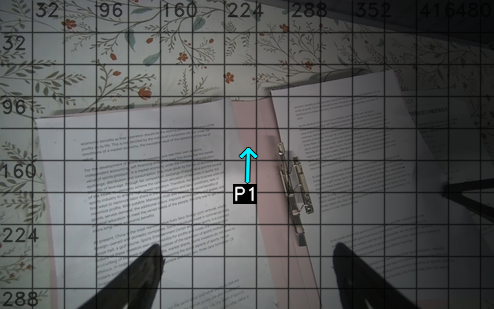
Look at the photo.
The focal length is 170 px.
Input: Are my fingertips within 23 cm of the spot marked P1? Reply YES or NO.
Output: YES
